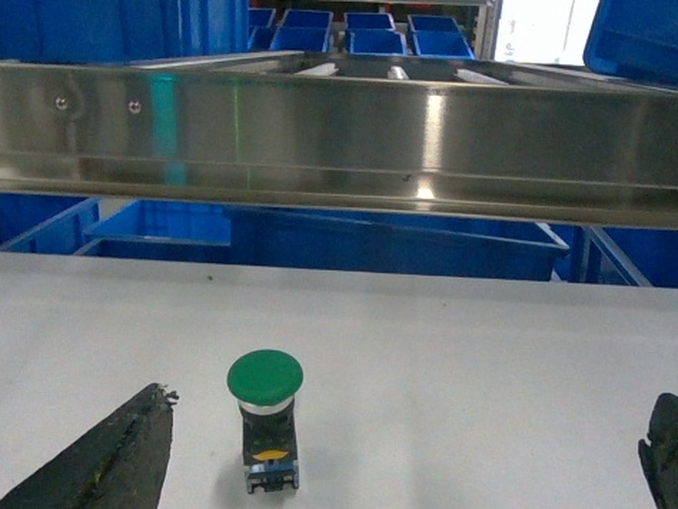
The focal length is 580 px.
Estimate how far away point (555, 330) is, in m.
0.465
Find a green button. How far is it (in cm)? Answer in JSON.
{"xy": [266, 422], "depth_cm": 28.6}
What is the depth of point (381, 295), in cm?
49.4
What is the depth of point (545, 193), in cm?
44.6
